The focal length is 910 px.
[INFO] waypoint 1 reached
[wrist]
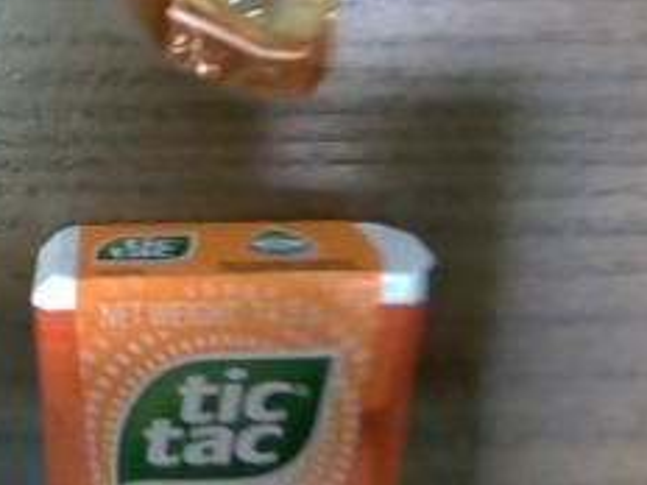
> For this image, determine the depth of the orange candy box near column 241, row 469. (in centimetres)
Roughly 9.1 centimetres.
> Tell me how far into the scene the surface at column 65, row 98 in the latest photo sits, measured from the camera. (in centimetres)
Roughly 8.9 centimetres.
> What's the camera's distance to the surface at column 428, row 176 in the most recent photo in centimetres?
Roughly 10.2 centimetres.
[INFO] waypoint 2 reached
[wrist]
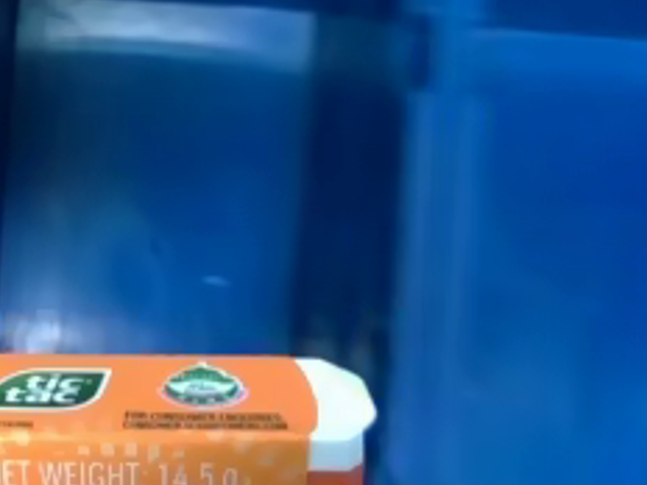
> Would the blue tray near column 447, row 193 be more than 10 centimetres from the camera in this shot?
Yes.
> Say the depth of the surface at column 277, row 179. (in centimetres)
Roughly 24.2 centimetres.
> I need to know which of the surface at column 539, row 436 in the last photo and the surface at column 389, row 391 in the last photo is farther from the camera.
The surface at column 539, row 436 in the last photo.
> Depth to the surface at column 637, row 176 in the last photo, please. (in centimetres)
Roughly 26.6 centimetres.
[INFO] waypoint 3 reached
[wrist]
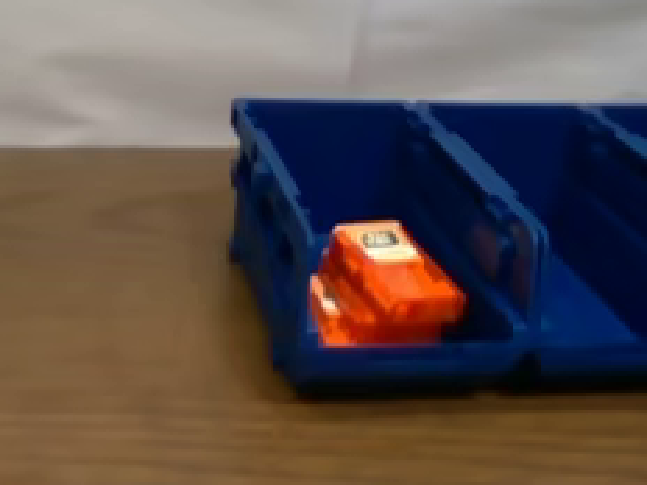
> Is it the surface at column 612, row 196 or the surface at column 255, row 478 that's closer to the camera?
The surface at column 255, row 478.
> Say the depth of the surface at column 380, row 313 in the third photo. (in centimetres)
Roughly 40.4 centimetres.
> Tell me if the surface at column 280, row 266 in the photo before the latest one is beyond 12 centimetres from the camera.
Yes.
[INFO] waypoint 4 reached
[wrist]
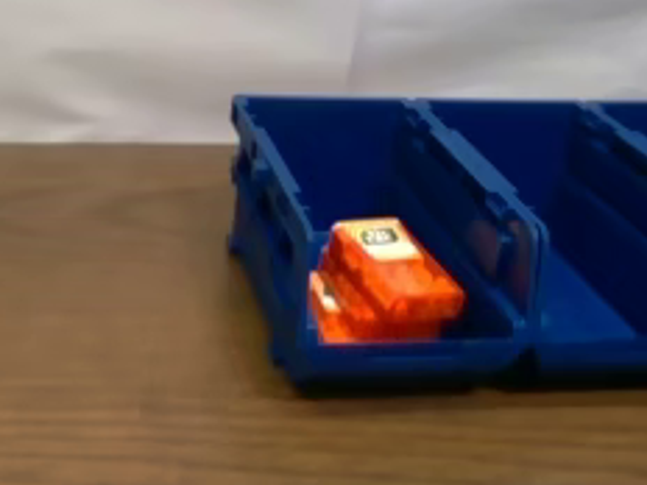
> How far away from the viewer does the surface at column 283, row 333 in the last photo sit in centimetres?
Roughly 40.2 centimetres.
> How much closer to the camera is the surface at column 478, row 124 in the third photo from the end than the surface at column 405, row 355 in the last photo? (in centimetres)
13.4 centimetres.
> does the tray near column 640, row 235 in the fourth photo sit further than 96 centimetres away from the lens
No.
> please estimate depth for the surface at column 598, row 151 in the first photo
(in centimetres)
Roughly 10.6 centimetres.
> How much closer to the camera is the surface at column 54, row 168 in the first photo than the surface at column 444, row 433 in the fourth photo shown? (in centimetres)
30.3 centimetres.
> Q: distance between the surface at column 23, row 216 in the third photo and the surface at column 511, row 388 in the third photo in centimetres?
Roughly 27.7 centimetres.
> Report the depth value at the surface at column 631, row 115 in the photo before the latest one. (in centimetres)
Roughly 56.1 centimetres.
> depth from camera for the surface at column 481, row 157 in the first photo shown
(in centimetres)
Roughly 10.3 centimetres.
